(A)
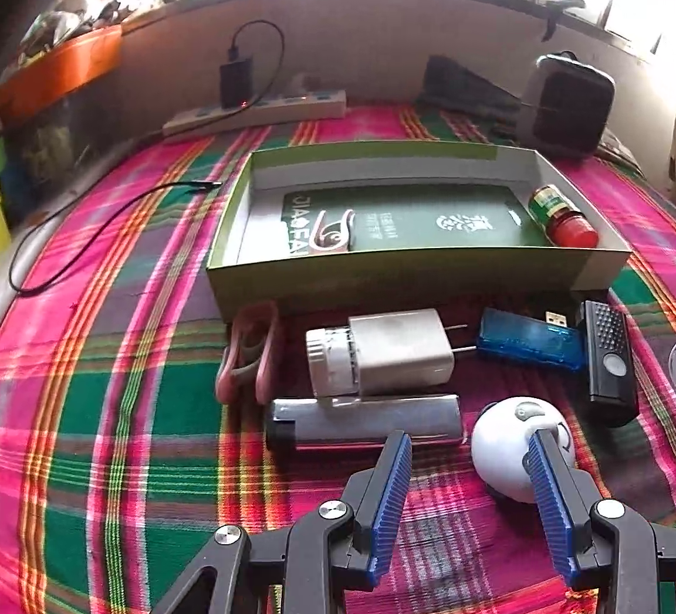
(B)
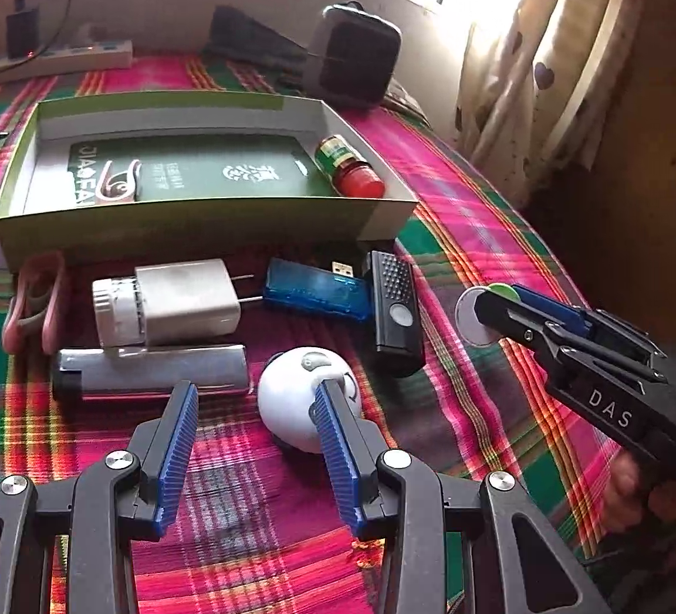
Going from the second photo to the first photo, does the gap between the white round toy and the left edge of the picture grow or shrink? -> grow
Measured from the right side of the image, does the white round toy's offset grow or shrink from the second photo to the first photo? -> shrink
